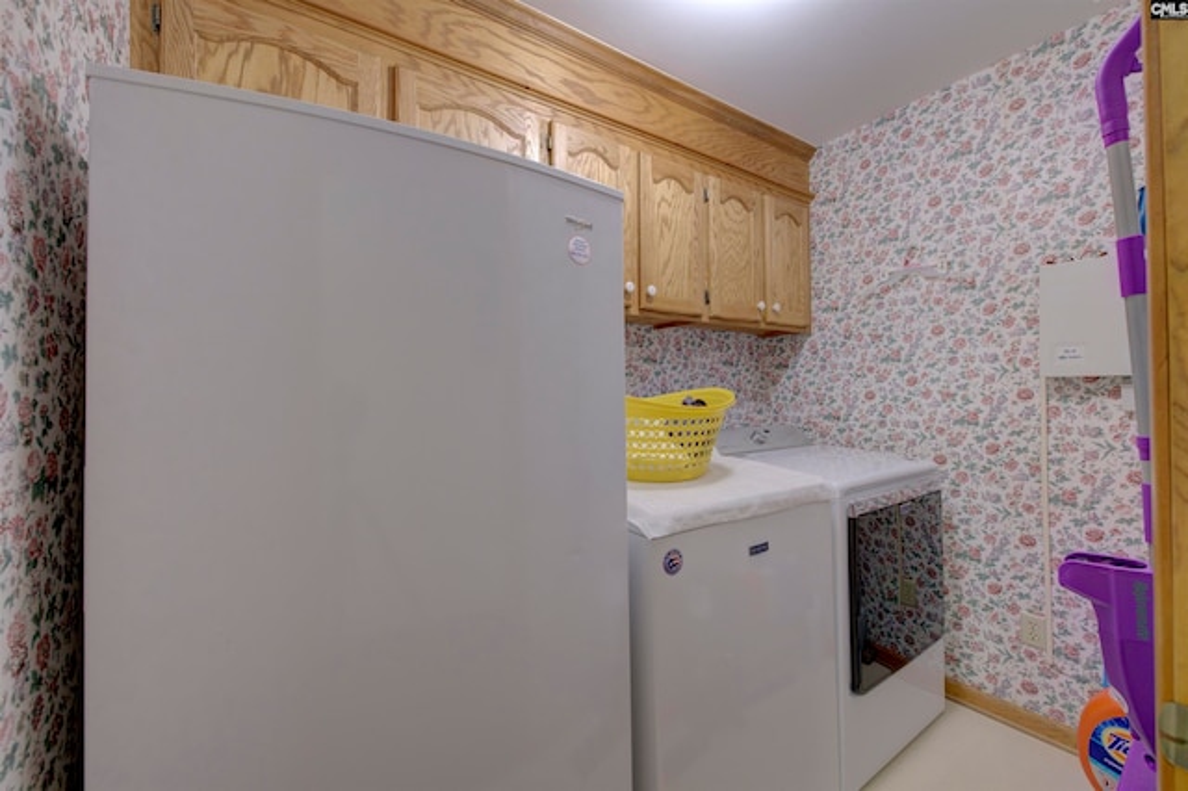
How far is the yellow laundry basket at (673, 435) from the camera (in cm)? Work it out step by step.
Edge pixels: (624, 401), (735, 401)
True span ~ 31.0 cm
Span in the image = 735 - 624 = 111 px
Focal length ~ 480 px
Depth = focal length * true span / span in the image = 480 * 31.0 / 111 = 134.1 cm
